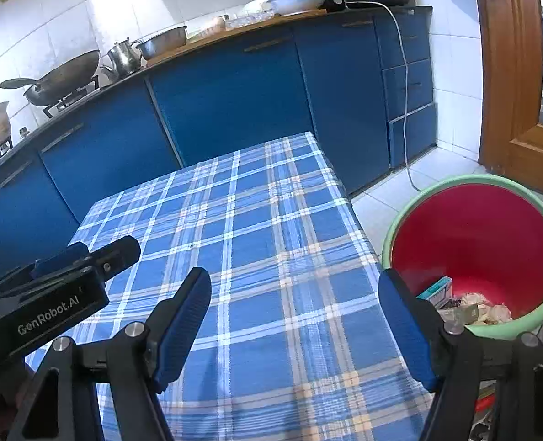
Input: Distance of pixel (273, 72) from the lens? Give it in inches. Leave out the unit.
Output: 30.7
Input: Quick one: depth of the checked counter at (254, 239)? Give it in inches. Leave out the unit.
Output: 13.8
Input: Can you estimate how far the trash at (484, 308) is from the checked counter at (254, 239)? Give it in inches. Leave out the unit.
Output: 15.3
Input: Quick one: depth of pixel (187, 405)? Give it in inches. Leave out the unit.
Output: 8.0
